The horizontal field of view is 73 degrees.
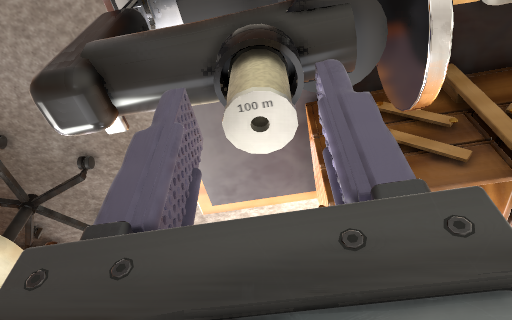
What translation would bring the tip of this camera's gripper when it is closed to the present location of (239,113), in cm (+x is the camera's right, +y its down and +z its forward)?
(-0.6, 0.6, -1.3)

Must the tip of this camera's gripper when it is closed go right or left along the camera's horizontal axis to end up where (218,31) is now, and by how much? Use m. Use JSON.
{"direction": "left", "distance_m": 0.019}

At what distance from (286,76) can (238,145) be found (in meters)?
0.040

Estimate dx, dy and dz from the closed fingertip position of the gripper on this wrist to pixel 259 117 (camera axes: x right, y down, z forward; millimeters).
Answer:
(2, 7, -7)

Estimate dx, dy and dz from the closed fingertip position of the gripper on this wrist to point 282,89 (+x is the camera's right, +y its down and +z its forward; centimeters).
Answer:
(1.1, -0.4, -1.0)

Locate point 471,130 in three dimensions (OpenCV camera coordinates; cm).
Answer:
(21.1, -2.9, 34.1)

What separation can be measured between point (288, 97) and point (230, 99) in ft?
0.078

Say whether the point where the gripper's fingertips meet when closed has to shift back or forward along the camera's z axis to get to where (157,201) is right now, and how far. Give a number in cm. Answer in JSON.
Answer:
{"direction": "back", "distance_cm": 5.6}

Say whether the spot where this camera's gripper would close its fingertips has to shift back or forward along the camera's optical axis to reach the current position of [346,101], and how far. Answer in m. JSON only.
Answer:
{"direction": "back", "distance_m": 0.040}

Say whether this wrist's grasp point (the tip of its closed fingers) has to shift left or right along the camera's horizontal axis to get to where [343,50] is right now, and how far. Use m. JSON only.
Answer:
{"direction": "right", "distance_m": 0.045}

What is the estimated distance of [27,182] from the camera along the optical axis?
4.661 feet

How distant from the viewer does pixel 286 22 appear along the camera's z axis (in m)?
0.176

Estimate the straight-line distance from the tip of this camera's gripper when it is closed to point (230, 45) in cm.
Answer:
3.2

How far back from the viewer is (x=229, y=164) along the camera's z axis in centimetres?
50.6

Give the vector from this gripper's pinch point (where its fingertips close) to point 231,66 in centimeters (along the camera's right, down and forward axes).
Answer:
(-1.2, -2.2, 2.1)

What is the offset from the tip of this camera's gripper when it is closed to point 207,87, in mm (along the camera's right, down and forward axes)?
(-26, -14, 35)

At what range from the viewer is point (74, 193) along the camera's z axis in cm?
146.3

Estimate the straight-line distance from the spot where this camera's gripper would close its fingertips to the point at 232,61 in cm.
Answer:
3.3

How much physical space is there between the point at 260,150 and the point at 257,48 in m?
0.052

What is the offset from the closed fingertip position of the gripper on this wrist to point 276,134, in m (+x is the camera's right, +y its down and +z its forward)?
(0.009, 0.014, -0.007)
